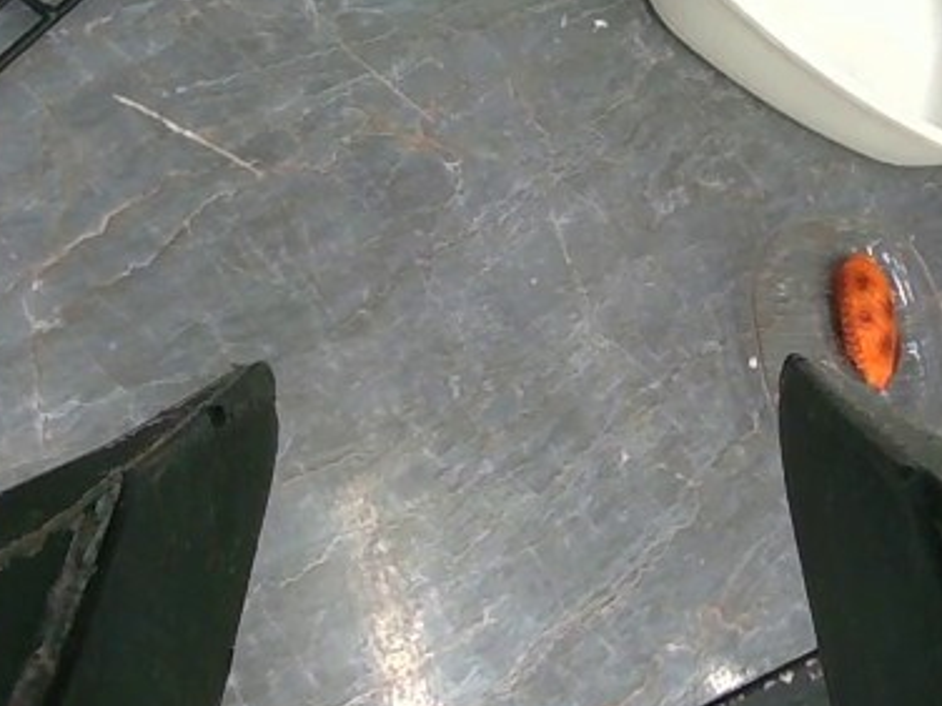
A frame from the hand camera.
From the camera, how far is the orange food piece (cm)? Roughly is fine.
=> Looks like 55 centimeters.
